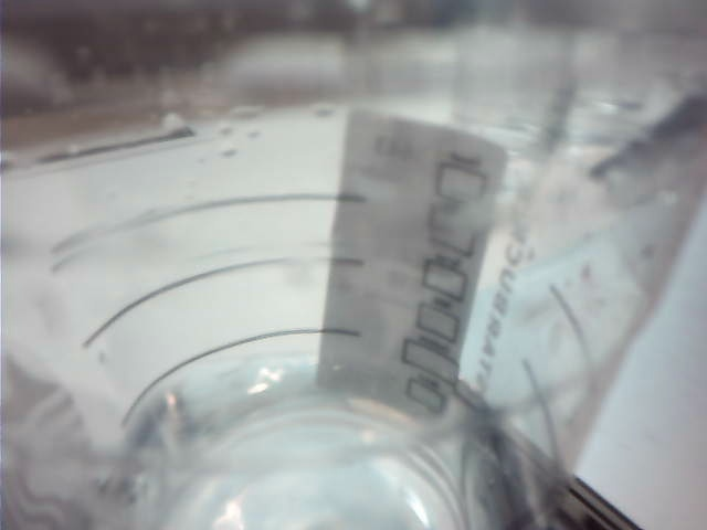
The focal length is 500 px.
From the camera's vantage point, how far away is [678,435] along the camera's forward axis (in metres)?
0.15

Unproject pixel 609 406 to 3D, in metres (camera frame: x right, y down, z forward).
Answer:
(0.077, 0.044, 0.158)

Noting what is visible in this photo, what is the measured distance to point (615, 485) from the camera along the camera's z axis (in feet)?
0.44

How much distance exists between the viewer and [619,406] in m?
0.16

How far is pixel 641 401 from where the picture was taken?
160mm

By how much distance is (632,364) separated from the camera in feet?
0.58

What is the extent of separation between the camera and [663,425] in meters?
0.15

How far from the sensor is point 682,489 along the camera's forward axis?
0.14 metres

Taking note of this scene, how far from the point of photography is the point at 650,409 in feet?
0.52

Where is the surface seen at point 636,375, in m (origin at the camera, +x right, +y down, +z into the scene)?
(0.093, 0.037, 0.171)

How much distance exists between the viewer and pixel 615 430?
150mm
